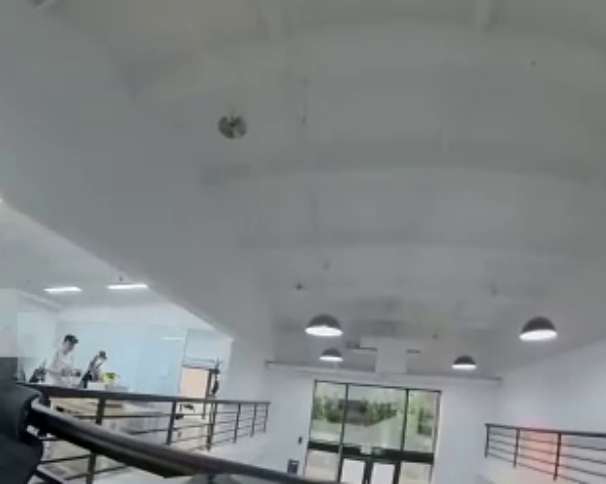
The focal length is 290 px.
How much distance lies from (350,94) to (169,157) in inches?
73.09

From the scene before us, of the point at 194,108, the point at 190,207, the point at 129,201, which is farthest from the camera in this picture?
the point at 190,207

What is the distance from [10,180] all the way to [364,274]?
16.322 ft

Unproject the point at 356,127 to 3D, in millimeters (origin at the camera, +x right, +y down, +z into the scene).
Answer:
(544, -1118, 3063)

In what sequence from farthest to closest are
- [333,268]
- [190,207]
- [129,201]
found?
[333,268] → [190,207] → [129,201]

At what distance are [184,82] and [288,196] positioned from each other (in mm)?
1829

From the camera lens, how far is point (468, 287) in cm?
529.9

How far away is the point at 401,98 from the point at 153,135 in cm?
229.6

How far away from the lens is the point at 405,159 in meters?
3.354

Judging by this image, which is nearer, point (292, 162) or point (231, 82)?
point (231, 82)

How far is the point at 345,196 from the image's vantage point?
388.7 cm

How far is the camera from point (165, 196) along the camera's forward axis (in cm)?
294.8

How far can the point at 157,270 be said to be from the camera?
2823mm

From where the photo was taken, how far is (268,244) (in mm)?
4694

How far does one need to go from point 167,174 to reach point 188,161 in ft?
1.463

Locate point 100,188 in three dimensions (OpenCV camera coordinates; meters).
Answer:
(-1.581, -0.535, 2.095)

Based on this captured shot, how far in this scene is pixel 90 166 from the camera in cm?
198.9

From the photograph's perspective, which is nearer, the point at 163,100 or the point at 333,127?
the point at 163,100

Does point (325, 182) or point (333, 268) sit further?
point (333, 268)

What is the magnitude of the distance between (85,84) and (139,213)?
1.222 m

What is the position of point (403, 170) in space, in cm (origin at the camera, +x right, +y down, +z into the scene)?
(111.8, -80.5, 348.7)

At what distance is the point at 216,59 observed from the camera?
237.8cm

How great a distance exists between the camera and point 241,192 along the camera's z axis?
3.843m
